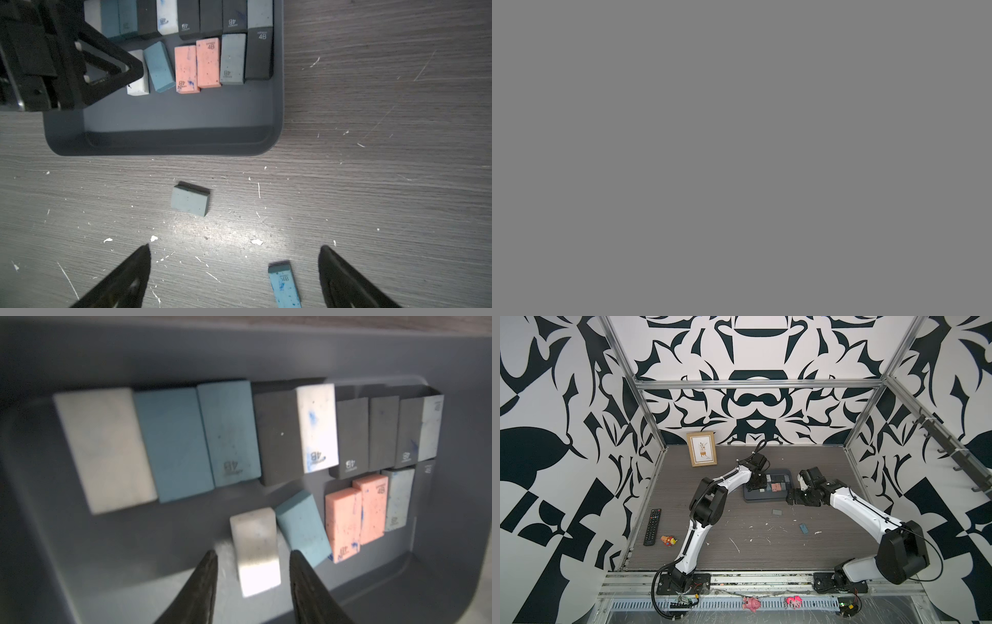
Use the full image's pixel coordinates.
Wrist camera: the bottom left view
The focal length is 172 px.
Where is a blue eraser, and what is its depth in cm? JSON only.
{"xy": [301, 527], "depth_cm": 10.1}
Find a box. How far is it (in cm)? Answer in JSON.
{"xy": [106, 556], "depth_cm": 8.4}
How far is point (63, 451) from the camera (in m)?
0.072
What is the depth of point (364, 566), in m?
0.149
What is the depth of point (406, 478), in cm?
12.9
